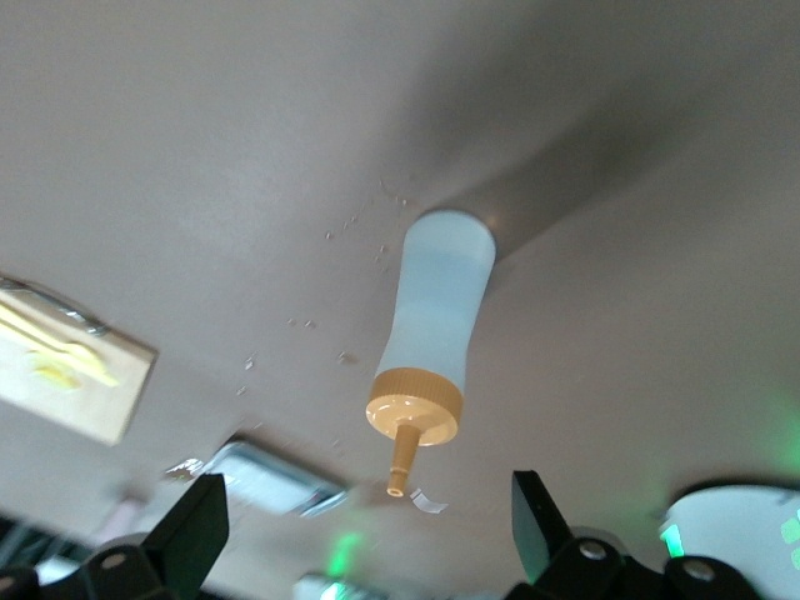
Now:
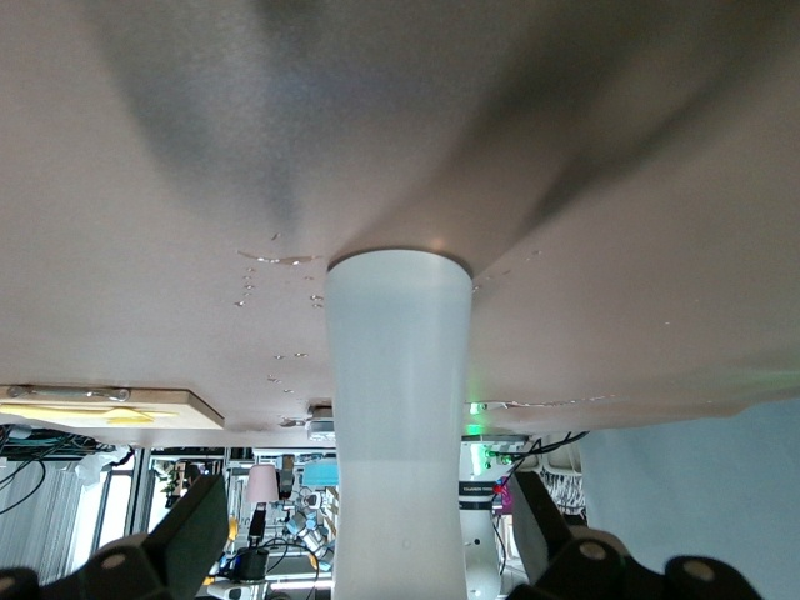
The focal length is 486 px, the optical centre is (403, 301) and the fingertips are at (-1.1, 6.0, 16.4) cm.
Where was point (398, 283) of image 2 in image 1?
[458, 244]
